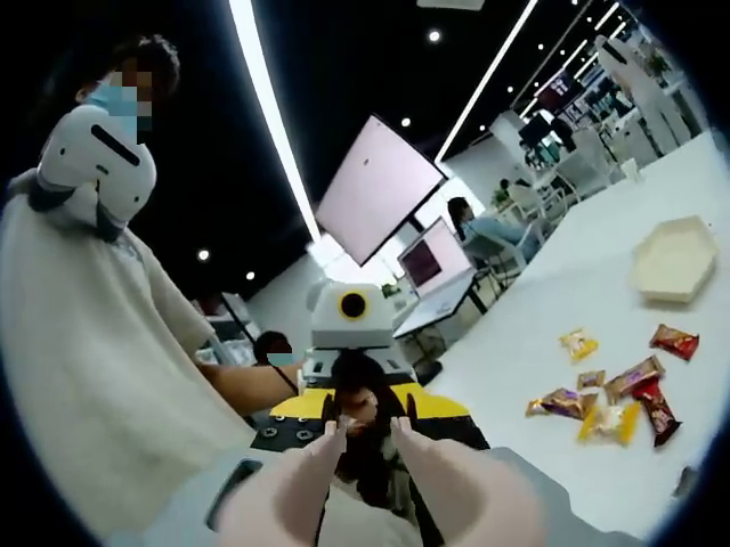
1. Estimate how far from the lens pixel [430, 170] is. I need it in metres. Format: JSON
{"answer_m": 0.705}
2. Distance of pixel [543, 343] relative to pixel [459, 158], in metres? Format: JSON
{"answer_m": 5.827}
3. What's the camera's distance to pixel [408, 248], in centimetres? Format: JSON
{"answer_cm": 105.7}
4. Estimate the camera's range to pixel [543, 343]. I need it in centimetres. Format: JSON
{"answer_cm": 36.4}
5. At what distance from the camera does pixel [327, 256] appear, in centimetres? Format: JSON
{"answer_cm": 483.1}
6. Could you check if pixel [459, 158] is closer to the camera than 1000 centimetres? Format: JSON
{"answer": true}
